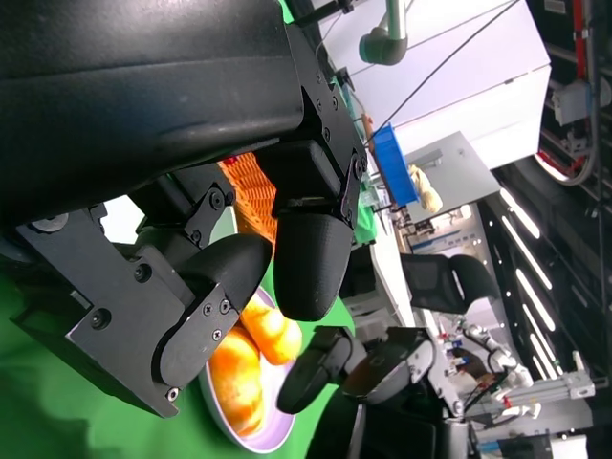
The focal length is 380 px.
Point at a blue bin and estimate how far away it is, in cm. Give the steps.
Location: (392, 173)
Endpoints: (378, 129), (406, 204)
Size in the image = √((406 − 378)² + (204 − 129)²) = 80 px
Actual size ≈ 25.7 cm
Distance = focal length × actual size / size in the image = 380 × 25.7 / 80 = 122.1 cm
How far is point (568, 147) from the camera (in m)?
4.348
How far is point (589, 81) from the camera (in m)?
3.720
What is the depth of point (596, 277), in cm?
459.7
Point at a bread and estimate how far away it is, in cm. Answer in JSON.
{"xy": [239, 368], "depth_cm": 37.3}
